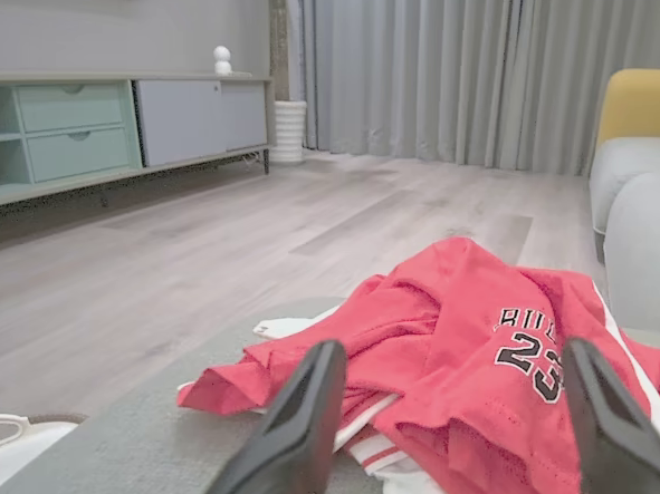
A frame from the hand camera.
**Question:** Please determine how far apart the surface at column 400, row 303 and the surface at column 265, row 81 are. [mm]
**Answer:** 2845

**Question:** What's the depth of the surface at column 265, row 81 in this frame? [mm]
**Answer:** 2984

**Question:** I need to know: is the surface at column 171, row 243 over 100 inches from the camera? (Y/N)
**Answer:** N

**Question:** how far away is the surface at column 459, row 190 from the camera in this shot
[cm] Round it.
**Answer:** 288

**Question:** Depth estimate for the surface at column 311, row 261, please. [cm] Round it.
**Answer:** 174

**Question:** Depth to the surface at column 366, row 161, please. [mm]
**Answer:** 3671

